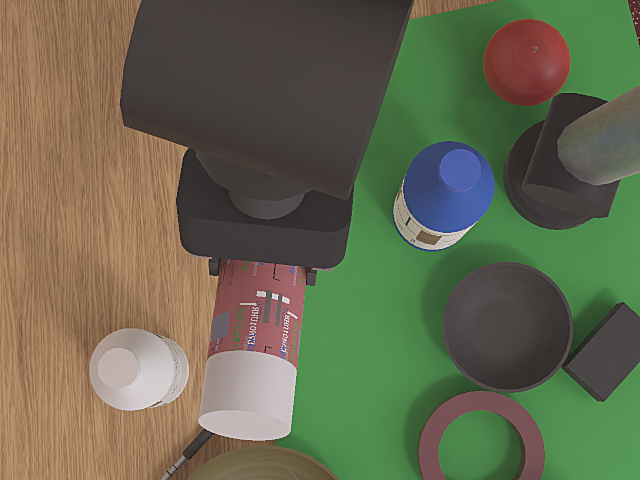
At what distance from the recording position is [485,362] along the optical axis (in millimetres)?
1032

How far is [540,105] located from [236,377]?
1.552 ft

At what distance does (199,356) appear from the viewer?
104.1 centimetres

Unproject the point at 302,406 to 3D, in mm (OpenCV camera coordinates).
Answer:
(-16, 149, 1034)

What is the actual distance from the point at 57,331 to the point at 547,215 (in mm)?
450

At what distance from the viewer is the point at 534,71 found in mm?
1001

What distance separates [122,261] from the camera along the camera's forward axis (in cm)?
105.2

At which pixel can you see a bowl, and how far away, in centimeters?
(507, 327), 103.9 centimeters

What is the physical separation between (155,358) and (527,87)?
39.7 centimetres

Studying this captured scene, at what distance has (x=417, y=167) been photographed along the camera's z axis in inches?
35.12

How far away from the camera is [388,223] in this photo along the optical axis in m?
1.054

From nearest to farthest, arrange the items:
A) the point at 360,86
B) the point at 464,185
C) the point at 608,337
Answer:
the point at 360,86, the point at 464,185, the point at 608,337

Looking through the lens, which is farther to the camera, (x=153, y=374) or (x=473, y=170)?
(x=153, y=374)

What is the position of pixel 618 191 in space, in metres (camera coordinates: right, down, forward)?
(0.273, -0.044, 1.058)

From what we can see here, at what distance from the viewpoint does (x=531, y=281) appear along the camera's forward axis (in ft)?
3.375

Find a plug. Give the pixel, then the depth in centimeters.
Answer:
(188, 452), 102.1 centimeters

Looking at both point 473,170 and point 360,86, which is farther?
point 473,170

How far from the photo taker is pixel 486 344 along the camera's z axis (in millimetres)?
1037
